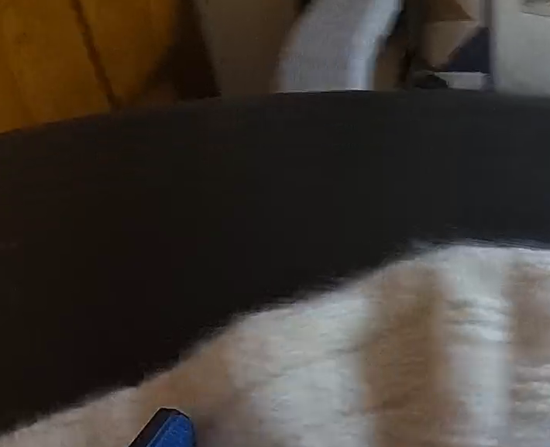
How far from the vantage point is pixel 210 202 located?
0.201 m

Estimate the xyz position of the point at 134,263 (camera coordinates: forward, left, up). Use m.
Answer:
(0.187, 0.058, -0.015)

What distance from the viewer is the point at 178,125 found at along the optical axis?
0.261 metres

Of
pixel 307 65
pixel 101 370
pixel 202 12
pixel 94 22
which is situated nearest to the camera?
pixel 101 370

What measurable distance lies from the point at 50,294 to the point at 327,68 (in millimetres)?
228

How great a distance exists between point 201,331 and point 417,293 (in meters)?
0.071

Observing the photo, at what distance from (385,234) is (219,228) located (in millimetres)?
66

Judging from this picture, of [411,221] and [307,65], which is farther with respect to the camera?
[307,65]

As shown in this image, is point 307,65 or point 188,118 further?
point 307,65

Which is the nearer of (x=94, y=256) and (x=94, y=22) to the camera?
(x=94, y=256)

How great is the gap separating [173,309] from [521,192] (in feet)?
0.430

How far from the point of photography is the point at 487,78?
517mm

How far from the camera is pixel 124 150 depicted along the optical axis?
0.260 metres

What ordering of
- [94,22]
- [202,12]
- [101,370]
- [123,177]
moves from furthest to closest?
[202,12] > [94,22] > [123,177] > [101,370]

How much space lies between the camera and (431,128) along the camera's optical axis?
0.648 feet

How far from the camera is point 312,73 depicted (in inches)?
12.44

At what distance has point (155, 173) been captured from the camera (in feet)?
0.765

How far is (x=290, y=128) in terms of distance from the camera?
22.7cm

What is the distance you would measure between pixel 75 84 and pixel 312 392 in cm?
78.2

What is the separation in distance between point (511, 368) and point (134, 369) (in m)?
0.115

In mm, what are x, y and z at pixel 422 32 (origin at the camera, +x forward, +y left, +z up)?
(567, -180, 256)

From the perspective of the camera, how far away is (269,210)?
0.186m

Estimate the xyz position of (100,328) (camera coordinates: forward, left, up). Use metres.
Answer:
(0.166, 0.067, -0.036)
